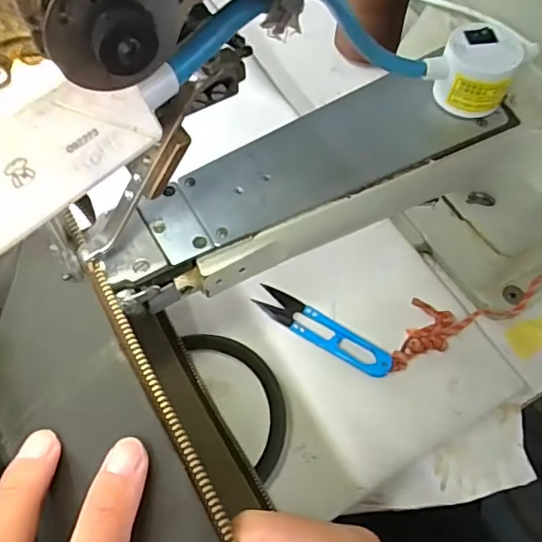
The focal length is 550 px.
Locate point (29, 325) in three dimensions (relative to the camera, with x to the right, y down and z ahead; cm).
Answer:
(-10.3, 2.3, 23.5)

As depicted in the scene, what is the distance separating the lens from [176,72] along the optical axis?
0.144 metres

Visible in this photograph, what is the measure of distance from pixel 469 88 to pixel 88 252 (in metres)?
0.195

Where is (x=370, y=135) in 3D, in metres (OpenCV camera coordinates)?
(0.050, -0.069, 0.280)

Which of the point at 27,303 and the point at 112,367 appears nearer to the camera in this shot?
the point at 112,367

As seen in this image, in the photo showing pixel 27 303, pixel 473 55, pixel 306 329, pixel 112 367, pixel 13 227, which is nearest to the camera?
pixel 13 227

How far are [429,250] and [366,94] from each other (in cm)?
16.7

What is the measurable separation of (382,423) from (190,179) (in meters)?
0.191

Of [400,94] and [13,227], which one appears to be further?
[400,94]

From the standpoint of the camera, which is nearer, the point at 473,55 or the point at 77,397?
the point at 77,397

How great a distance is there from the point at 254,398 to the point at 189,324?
70 millimetres

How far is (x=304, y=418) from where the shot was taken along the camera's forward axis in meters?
0.345

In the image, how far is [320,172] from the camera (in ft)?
0.882

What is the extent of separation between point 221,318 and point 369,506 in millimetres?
154

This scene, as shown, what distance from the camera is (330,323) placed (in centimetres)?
37.3

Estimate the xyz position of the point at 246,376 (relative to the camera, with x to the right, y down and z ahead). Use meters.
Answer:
(-0.016, 0.067, 0.353)

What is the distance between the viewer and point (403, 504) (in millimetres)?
348

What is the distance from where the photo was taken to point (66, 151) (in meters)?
0.127

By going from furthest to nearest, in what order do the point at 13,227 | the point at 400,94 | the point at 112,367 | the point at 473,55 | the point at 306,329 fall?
1. the point at 306,329
2. the point at 400,94
3. the point at 473,55
4. the point at 112,367
5. the point at 13,227

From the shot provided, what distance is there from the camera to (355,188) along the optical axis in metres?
0.267

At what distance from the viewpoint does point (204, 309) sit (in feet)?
1.253

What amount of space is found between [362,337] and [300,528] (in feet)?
0.605

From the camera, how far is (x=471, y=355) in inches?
14.28
